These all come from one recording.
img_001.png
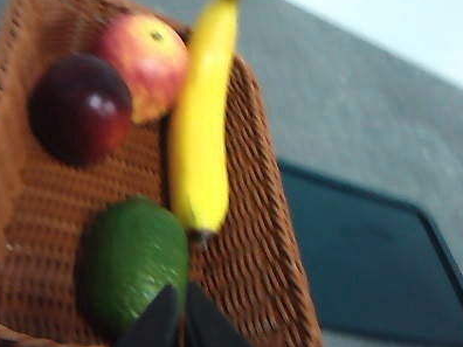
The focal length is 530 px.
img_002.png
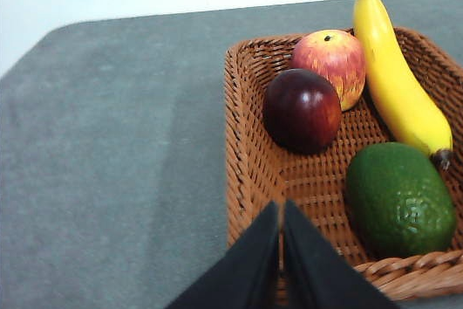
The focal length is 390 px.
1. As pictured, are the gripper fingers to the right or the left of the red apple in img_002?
left
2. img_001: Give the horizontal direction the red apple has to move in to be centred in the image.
right
